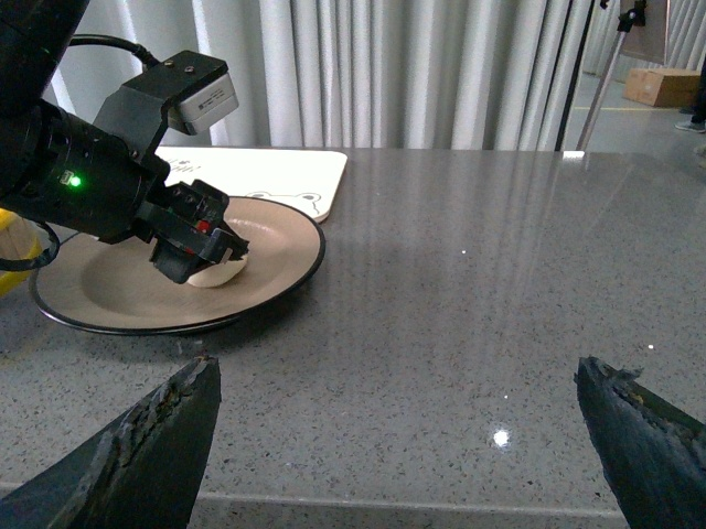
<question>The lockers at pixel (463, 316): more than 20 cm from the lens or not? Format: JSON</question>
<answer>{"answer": null}</answer>
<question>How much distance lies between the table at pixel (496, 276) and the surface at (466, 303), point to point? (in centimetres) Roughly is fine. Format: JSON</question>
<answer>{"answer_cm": 6}</answer>
